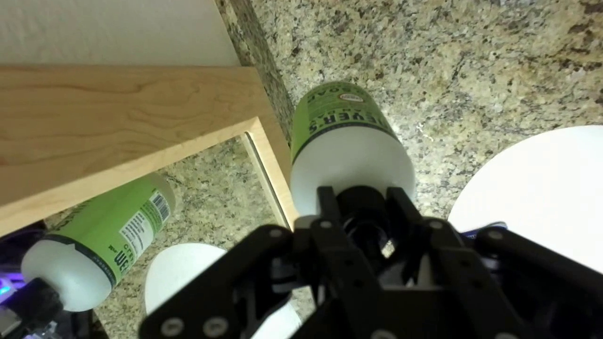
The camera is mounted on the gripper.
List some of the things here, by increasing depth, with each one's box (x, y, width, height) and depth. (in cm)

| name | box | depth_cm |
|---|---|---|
| white plate | [448, 126, 155, 146] | 43.9 |
| white plate | [145, 243, 156, 96] | 63.2 |

